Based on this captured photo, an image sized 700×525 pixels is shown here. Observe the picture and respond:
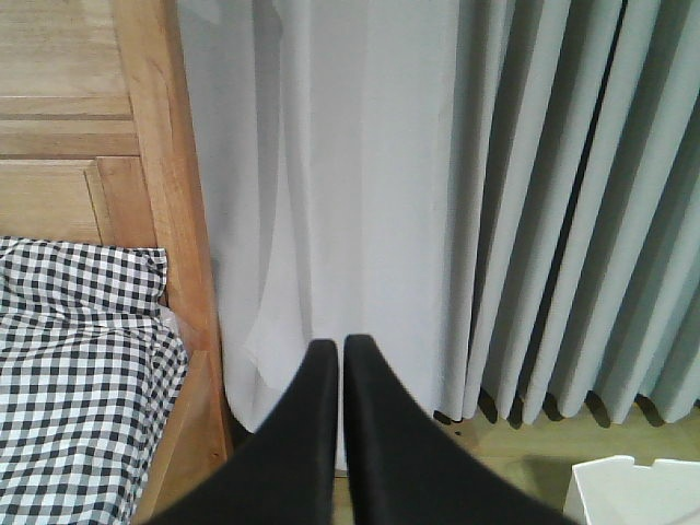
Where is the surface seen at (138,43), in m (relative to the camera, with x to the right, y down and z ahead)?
(-0.254, -0.251, 0.691)

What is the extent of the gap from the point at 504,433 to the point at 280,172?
851mm

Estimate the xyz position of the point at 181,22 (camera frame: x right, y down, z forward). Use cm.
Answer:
(-23.0, -31.8, 79.3)

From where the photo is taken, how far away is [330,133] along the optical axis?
83.5 cm

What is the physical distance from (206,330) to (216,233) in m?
0.17

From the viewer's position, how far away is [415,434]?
0.261ft

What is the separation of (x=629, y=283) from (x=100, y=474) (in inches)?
42.22

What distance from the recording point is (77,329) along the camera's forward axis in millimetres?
736

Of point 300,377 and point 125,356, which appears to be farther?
point 125,356

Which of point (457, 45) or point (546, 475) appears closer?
point (457, 45)

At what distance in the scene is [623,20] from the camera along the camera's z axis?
846 millimetres

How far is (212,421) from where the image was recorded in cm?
99.3

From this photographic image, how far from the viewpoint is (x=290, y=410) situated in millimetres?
87

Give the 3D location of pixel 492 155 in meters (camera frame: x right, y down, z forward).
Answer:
(0.280, -0.156, 0.996)

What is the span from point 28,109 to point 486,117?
68.9cm

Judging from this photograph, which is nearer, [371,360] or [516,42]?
[371,360]

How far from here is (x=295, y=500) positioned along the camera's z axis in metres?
0.06

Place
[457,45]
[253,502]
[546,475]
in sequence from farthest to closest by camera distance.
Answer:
[546,475] → [457,45] → [253,502]

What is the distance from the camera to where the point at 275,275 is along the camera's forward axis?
3.141ft

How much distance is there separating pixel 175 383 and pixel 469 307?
0.60 meters

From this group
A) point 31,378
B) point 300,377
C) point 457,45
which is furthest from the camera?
point 457,45

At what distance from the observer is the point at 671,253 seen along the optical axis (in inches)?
41.92

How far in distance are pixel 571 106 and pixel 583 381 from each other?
0.65 m
